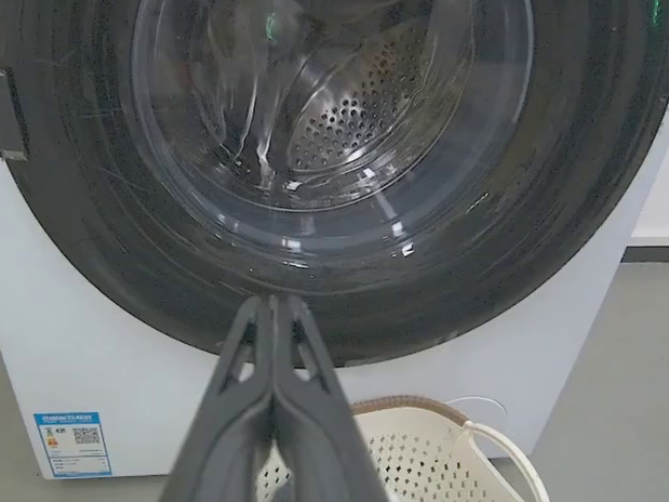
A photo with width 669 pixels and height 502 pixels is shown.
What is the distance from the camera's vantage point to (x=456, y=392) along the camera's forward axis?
0.607 meters

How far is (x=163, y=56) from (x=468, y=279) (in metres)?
0.319

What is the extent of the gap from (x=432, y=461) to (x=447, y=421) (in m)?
0.053

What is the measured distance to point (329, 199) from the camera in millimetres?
510

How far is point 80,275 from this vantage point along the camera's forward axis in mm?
456

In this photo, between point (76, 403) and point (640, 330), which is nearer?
point (76, 403)

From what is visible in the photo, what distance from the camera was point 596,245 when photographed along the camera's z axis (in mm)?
531

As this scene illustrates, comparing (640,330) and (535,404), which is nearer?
(535,404)

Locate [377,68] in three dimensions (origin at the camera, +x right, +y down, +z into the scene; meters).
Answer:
(0.036, -0.154, 0.464)

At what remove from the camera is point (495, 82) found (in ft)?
1.501

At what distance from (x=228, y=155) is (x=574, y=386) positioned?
691 millimetres

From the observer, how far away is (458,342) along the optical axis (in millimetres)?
565

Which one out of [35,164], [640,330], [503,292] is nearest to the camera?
[35,164]

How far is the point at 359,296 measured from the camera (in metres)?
0.482

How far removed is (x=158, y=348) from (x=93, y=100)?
0.245m

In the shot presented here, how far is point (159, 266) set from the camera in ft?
1.429

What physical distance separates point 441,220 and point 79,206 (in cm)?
30.8

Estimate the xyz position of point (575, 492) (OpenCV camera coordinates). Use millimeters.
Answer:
(313, 315, 690)

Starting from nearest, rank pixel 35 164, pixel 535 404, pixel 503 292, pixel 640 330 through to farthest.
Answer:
pixel 35 164, pixel 503 292, pixel 535 404, pixel 640 330

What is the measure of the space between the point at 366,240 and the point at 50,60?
0.302 metres

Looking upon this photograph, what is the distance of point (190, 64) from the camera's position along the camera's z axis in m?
0.424

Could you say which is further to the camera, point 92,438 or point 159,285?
point 92,438

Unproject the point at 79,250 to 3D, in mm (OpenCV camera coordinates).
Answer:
(-206, 0, 412)
